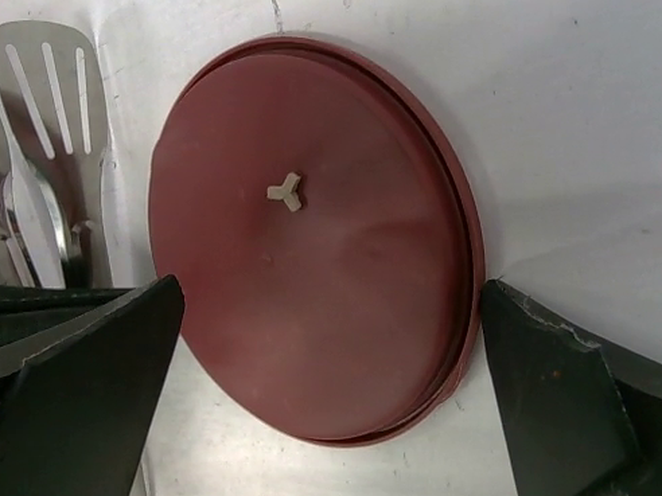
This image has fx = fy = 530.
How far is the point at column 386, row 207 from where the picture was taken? ~0.149m.
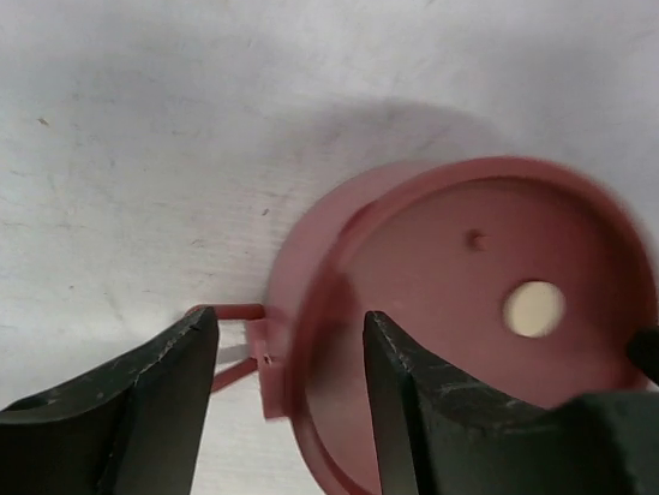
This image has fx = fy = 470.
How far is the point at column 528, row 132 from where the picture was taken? ~0.233m.
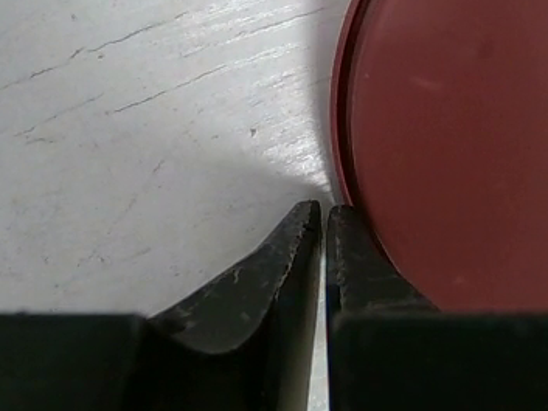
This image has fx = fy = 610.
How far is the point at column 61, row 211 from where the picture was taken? ~0.138m.
